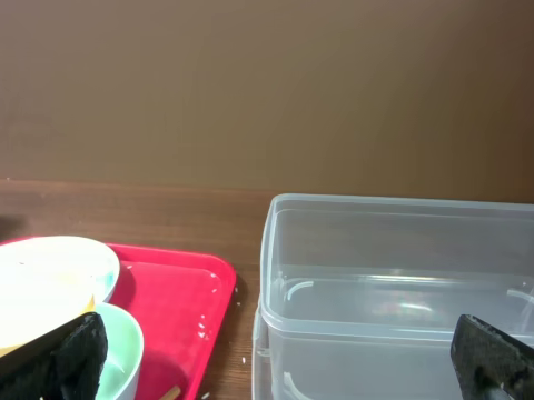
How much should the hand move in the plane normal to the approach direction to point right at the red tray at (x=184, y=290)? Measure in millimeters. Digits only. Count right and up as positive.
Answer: -103, -178
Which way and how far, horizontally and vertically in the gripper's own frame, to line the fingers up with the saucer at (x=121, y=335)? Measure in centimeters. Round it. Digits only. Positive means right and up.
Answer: -12, -14
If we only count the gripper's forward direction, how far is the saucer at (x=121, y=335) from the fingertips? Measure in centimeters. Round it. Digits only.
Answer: 14
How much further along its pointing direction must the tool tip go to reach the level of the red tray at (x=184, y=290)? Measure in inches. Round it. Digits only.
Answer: 9
